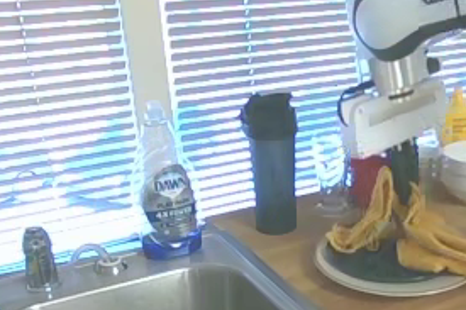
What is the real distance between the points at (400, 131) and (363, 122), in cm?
7.4
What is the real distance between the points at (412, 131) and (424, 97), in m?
0.06
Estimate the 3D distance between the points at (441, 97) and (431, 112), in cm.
3.0
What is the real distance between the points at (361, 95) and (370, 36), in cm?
13.8
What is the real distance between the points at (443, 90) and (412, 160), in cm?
11.3
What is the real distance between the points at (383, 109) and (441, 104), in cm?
11.9
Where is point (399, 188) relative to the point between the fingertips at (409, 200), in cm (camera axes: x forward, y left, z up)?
-1.0, 1.7, 1.7
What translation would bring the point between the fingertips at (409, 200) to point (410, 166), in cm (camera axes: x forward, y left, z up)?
-2.6, 0.1, 4.8
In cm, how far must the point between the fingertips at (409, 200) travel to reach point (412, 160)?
6.4
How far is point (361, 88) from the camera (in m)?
0.92
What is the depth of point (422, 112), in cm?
98.3
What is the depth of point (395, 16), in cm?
76.4
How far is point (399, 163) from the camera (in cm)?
97.8
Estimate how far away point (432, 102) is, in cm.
99.4
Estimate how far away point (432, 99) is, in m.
1.00
